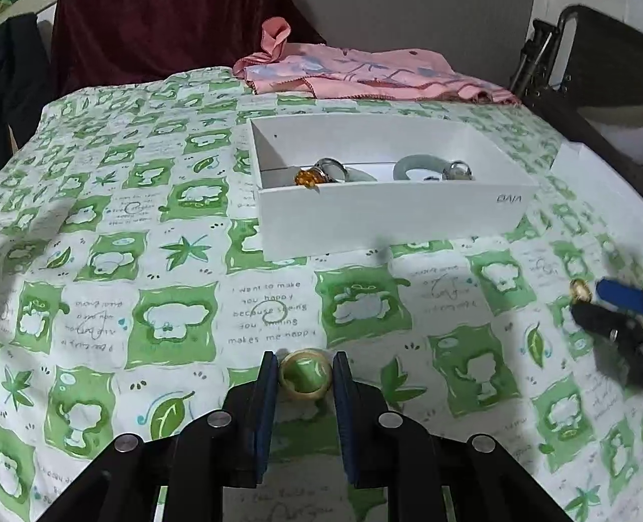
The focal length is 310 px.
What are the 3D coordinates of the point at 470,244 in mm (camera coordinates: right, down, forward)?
(100, -13, 189)

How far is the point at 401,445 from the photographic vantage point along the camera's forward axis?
0.065 m

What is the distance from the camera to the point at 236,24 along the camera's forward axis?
40.6cm

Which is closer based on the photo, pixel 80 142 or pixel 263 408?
pixel 263 408

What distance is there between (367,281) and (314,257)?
0.032 metres

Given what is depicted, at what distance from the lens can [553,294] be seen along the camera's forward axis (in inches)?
6.45

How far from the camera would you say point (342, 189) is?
0.141 metres

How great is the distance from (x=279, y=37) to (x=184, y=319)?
52.5 centimetres

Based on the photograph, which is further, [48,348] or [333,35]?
[333,35]

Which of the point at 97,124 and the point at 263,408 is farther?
the point at 97,124

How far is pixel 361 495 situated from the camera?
8.9cm

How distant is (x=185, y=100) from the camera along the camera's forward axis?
1.130 feet

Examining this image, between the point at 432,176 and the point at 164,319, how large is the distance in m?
0.219

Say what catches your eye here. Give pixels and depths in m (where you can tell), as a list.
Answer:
- white vivo box [383, 214]: 0.160 m
- pale yellow ring [304, 375]
- green-checked cloth [184, 314]: 0.136 m

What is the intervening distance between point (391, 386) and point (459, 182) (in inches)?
4.42

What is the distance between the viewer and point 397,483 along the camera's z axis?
5.3cm

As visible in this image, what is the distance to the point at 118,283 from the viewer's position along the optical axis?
143mm

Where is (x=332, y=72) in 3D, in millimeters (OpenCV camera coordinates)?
(19, -281, 398)
